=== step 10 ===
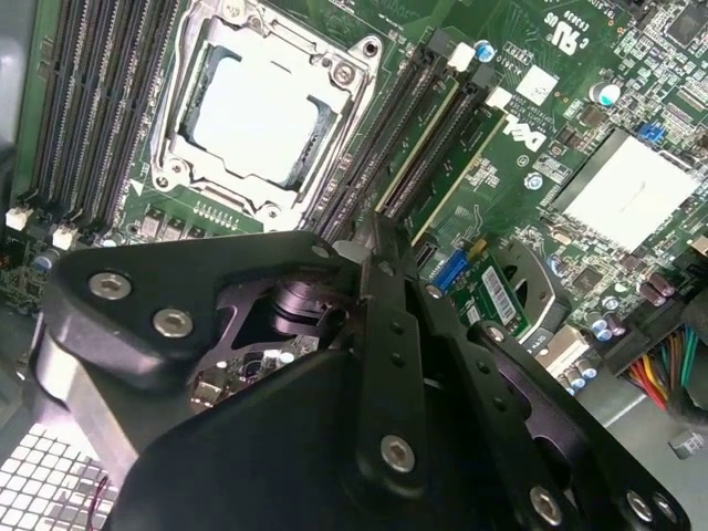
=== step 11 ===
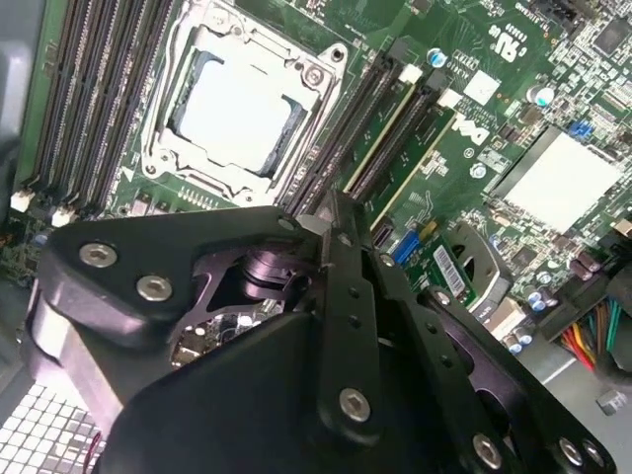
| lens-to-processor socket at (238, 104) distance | 17.9 cm |
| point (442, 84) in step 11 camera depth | 16.6 cm |
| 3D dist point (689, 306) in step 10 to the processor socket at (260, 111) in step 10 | 21.3 cm |
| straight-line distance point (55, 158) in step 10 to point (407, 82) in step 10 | 15.9 cm |
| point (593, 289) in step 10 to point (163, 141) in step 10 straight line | 22.4 cm |
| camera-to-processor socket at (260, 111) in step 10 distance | 17.8 cm |
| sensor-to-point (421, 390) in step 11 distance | 8.1 cm |
